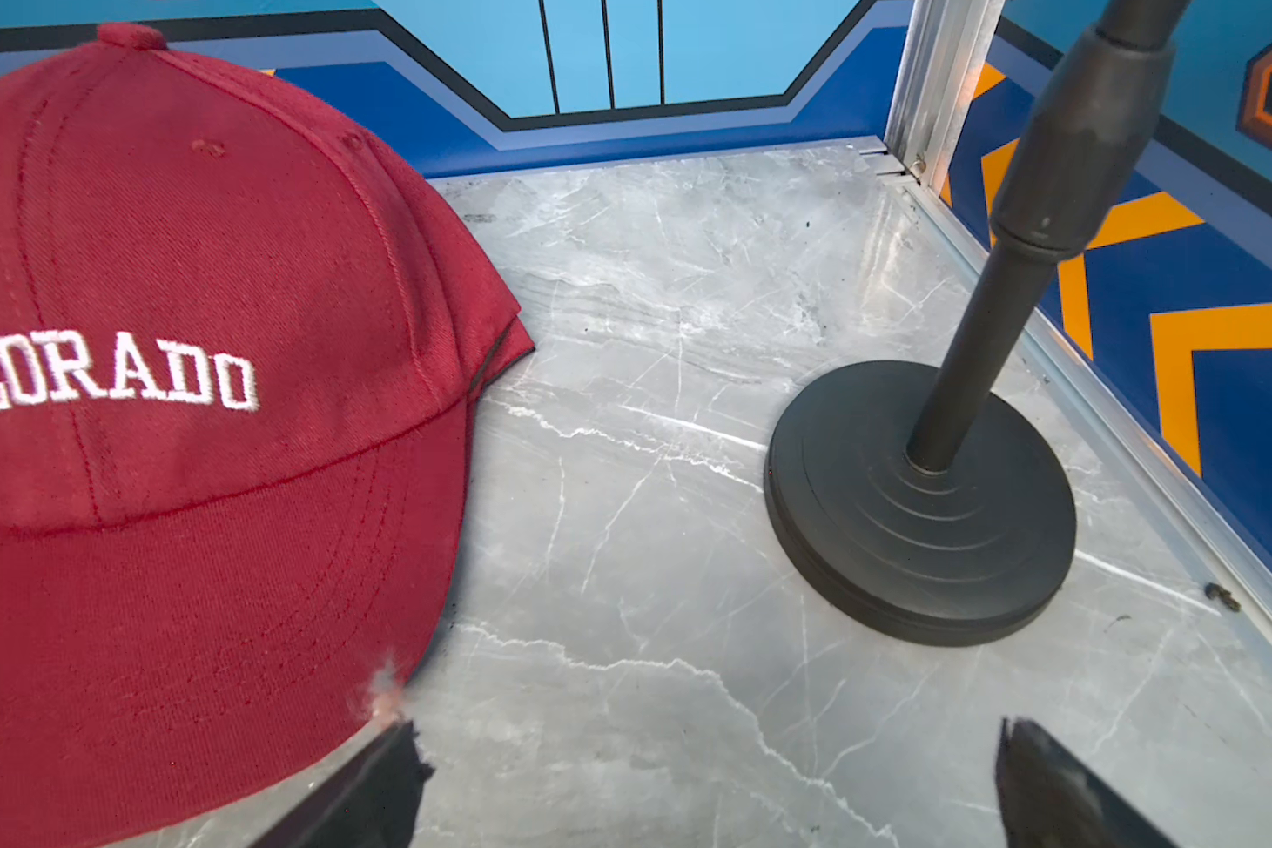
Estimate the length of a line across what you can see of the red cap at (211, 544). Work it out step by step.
True span ~ 21.6 cm
Opposite edges: (211, 58), (211, 808)
Span in pixels = 808 - 58 = 750 px
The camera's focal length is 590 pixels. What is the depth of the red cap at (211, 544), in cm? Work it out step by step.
Distance from the camera = focal length * true span / span in pixels = 590 * 21.6 / 750 = 17.0 cm
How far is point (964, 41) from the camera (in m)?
0.401
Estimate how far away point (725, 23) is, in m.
0.388
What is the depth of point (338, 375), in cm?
19.2
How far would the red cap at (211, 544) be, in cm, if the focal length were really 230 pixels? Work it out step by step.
Distance from the camera = focal length * true span / span in pixels = 230 * 21.6 / 750 = 6.6 cm
